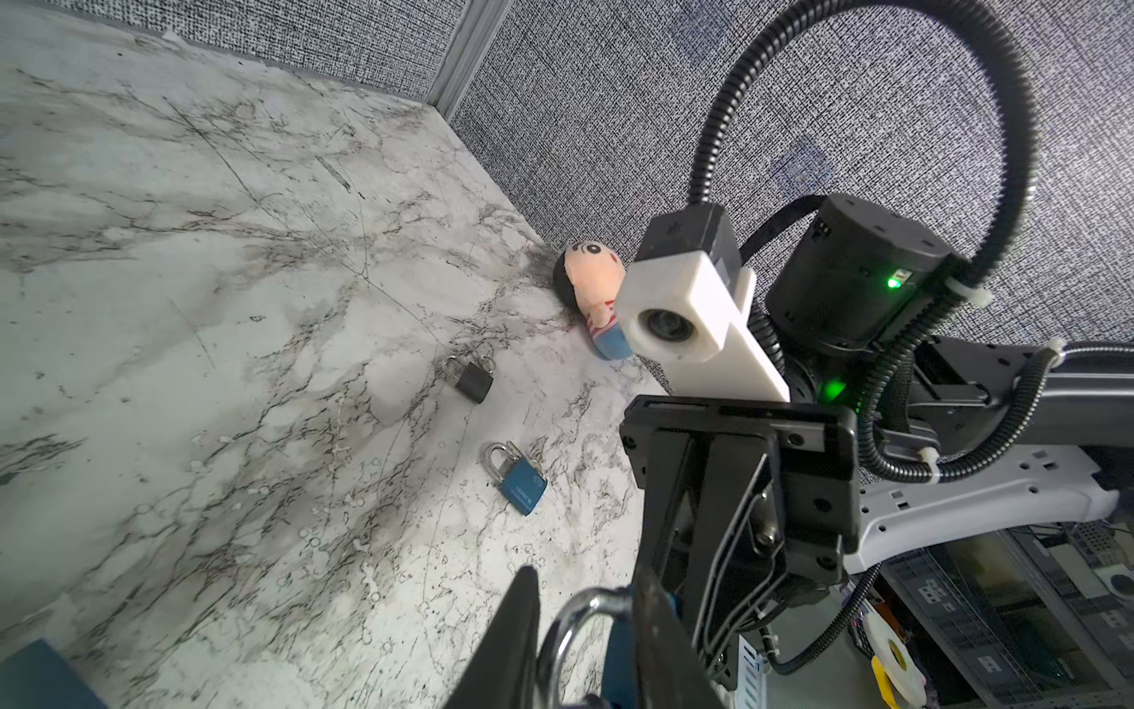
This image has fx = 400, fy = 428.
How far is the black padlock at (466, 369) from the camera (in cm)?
39.2
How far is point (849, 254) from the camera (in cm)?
18.5
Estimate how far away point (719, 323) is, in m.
0.133
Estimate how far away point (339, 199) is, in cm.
39.8
